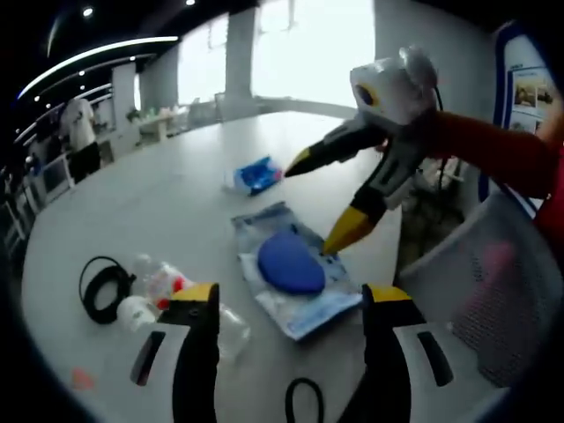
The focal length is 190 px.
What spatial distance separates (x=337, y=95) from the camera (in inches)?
75.21

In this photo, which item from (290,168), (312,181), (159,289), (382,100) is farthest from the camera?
(312,181)

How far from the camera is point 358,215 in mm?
137

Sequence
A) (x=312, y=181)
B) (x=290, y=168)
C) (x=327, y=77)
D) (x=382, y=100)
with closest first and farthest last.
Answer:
(x=382, y=100), (x=290, y=168), (x=312, y=181), (x=327, y=77)

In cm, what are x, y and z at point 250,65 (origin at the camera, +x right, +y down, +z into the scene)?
(-60.4, -218.9, 224.7)

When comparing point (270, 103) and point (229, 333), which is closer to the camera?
point (229, 333)

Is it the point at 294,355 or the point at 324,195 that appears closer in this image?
the point at 294,355

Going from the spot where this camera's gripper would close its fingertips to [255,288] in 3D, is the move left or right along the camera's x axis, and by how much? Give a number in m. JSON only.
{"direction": "left", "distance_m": 0.038}

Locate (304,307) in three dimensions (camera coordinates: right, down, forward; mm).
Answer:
(16, 112, 186)

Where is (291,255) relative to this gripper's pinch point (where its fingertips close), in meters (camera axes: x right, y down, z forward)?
(0.005, 0.014, 0.123)

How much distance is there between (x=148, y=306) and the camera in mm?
130

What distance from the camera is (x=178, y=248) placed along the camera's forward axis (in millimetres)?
256

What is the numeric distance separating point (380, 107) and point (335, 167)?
0.42 metres

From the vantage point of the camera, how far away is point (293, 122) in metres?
1.24

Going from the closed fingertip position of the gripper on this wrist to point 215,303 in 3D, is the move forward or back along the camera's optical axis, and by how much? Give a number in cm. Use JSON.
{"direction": "back", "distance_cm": 3.5}

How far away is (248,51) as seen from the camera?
2.12 m

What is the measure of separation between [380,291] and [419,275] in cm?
15.7

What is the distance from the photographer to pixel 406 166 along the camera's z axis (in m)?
0.13

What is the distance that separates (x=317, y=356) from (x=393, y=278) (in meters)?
0.16

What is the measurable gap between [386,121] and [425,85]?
53mm

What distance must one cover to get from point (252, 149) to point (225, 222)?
0.42 meters

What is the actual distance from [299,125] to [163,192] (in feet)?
3.17

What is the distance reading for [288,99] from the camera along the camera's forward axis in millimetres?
2206

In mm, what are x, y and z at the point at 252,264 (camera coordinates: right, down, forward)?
(-48, 75, 232)

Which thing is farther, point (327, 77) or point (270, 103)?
point (270, 103)

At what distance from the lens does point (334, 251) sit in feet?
0.47

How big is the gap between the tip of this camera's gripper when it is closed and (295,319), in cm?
8.2
